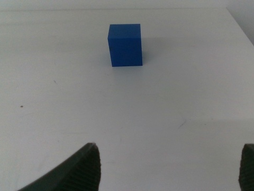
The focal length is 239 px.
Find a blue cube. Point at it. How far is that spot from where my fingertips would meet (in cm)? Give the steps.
Where the fingertips would meet: at (170, 161), depth ~ 11.9 cm
Blue cube: at (125, 45), depth ~ 37.0 cm
Forward = object depth - fingertip depth = 37.0 - 11.9 = 25.1 cm
Right of the fingertips ~ -5.3 cm
Down from the fingertips ~ -11.2 cm
Straight-line distance = sqrt(forward**2 + right**2 + down**2) = sqrt(25.1**2 + (-5.3)**2 + (-11.2)**2) = 28.0 cm
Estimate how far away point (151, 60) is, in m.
0.409
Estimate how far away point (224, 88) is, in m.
0.347
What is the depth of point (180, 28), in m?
0.510
